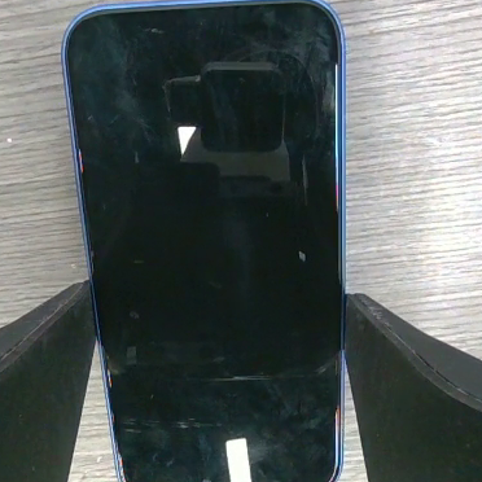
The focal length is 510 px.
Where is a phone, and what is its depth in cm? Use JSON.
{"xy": [207, 101], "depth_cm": 12.6}
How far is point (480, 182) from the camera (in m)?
0.169
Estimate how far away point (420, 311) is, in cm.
18.0
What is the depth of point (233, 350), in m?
0.144
